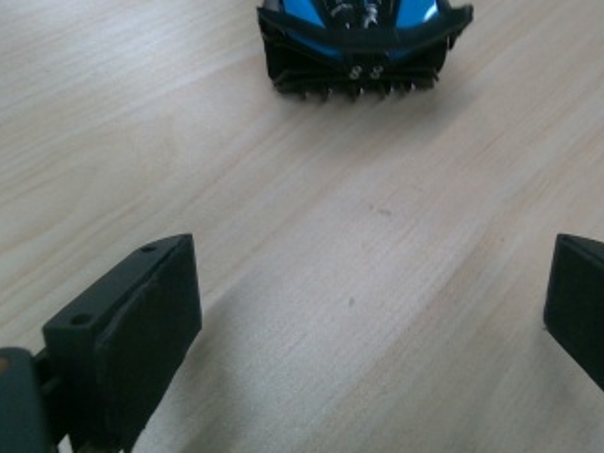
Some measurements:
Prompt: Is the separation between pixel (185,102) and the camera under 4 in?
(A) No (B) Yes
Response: A

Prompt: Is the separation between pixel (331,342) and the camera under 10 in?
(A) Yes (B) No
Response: A

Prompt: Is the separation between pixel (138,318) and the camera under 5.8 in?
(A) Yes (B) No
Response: A

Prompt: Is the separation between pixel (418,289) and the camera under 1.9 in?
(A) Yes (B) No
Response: B

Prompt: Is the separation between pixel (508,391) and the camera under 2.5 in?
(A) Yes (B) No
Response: B

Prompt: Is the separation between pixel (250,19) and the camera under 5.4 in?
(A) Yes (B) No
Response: B

